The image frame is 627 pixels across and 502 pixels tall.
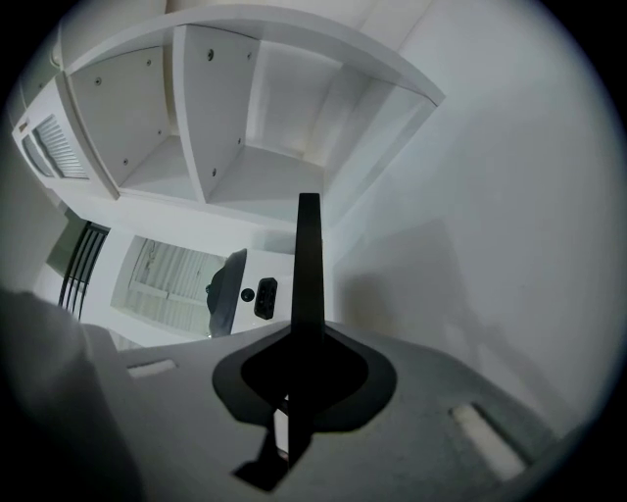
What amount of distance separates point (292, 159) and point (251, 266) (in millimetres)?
448

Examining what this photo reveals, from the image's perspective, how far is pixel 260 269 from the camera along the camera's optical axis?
60.9cm

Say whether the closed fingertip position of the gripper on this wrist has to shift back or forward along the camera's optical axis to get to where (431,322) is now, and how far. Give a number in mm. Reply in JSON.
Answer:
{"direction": "back", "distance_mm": 28}

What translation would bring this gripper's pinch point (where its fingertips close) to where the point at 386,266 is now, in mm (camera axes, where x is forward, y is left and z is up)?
(28, -81, 35)

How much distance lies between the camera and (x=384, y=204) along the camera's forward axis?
0.15 meters

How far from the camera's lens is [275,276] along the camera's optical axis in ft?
2.00

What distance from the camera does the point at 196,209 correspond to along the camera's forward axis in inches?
9.50

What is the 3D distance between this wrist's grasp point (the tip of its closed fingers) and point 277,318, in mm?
504

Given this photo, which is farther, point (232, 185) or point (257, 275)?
point (257, 275)

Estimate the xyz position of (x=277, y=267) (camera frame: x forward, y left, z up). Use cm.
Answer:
(63.9, 14.4, -8.4)

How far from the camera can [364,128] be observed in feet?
0.63

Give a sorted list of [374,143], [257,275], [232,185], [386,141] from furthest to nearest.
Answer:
[257,275]
[232,185]
[374,143]
[386,141]

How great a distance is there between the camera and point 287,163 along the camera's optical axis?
346 mm

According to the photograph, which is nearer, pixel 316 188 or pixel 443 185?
pixel 443 185

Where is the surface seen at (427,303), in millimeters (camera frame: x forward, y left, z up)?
(86, -84, -40)

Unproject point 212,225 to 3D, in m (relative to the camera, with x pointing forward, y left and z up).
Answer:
(0.789, 0.590, 0.133)

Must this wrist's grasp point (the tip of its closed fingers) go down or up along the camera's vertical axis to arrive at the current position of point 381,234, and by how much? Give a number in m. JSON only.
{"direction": "up", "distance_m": 0.067}

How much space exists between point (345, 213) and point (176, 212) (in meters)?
0.94

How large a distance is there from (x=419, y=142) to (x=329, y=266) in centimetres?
21.7

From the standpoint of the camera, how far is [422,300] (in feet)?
0.30

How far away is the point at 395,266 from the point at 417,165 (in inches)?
3.91

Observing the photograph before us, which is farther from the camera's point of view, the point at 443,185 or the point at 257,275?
the point at 257,275

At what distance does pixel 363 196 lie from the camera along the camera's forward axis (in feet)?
0.64

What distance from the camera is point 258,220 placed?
0.27 meters

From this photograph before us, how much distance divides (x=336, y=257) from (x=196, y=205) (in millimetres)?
273

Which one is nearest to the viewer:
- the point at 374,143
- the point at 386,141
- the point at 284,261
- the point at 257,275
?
the point at 386,141

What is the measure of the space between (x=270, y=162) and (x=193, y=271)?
3732 millimetres
